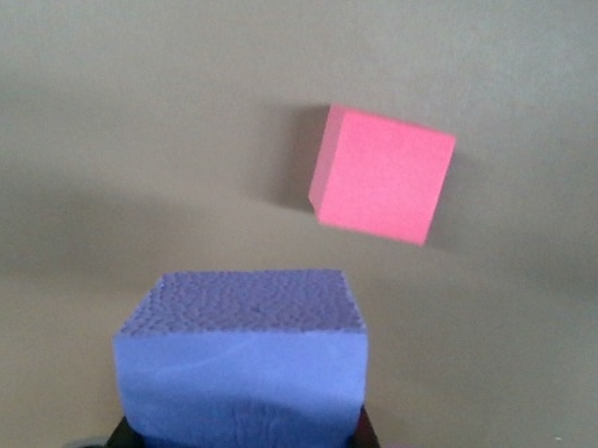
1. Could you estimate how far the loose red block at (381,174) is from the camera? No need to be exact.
274 mm
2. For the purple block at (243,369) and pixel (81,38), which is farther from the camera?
pixel (81,38)
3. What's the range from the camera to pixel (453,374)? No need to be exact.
374 mm
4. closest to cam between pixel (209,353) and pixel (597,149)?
pixel (209,353)
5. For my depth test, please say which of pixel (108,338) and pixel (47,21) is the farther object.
pixel (108,338)
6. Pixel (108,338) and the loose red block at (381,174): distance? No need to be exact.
212 mm
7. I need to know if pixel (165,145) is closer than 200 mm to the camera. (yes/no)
no
